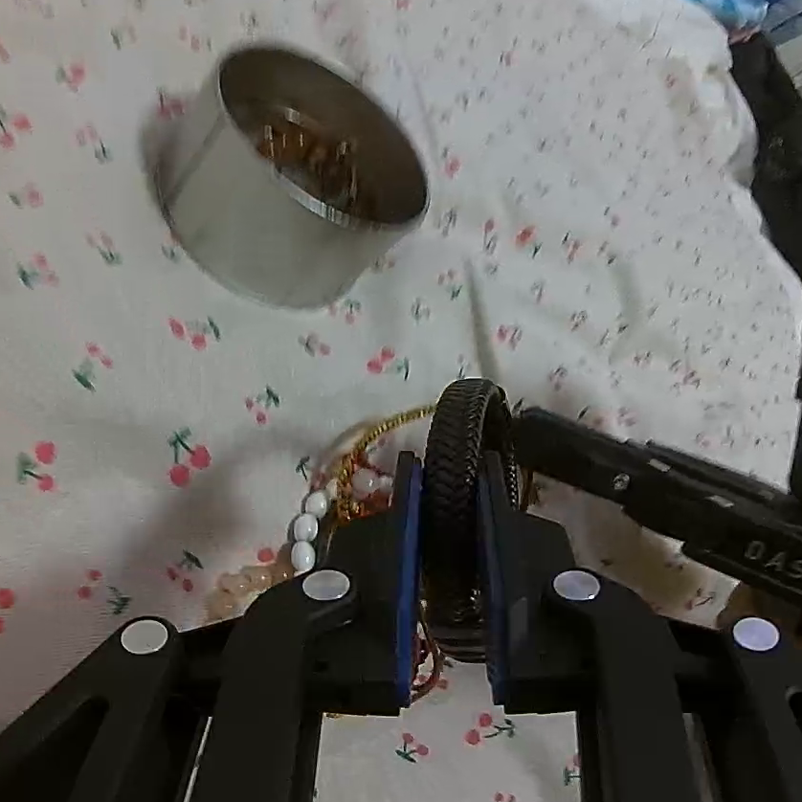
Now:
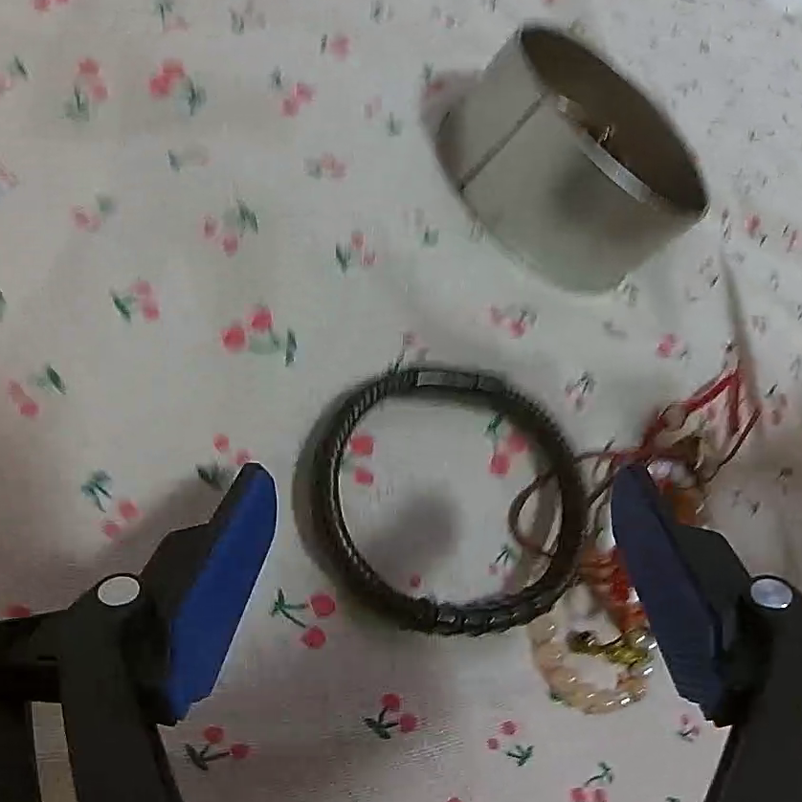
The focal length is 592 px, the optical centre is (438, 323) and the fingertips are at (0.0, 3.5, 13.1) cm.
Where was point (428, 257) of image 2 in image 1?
[113, 276]
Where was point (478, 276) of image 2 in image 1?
[165, 293]
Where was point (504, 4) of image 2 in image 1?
[268, 22]
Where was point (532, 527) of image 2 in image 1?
[213, 537]
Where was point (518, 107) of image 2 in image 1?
[204, 130]
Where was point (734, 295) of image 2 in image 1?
[477, 307]
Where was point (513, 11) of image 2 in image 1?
[275, 28]
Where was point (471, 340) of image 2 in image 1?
[150, 353]
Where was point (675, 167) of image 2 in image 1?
[402, 180]
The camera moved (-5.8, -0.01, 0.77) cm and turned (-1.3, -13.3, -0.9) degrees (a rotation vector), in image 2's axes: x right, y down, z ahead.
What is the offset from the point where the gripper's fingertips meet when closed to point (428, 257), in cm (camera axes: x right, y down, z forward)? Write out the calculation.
Same point in image 1: (113, 276)
Lens distortion: too large to triangulate
Estimated depth ≈ 17.4 cm
Right of the camera = (x − centre x) × depth / focal length = (428 − 438) × 17.4 / 592 = -0.3 cm
Down from the camera = (y − centre y) × depth / focal length = (257 − 323) × 17.4 / 592 = -1.9 cm
Offset = (right, down, depth) − fingertips = (-0.3, -1.9, 17.4) − (0.0, 3.5, 13.1) = (-0.3, -5.4, 4.3) cm
Between the fingers? no
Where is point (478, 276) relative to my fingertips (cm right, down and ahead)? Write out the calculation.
Same point in image 1: (165, 293)
Lens distortion: too large to triangulate
Estimated depth ≈ 18.3 cm
Right of the camera = (x − centre x) × depth / focal length = (478 − 438) × 18.3 / 592 = 1.2 cm
Down from the camera = (y − centre y) × depth / focal length = (276 − 323) × 18.3 / 592 = -1.5 cm
Offset = (right, down, depth) − fingertips = (1.2, -1.5, 18.3) − (0.0, 3.5, 13.1) = (1.2, -5.0, 5.2) cm
Between the fingers? no
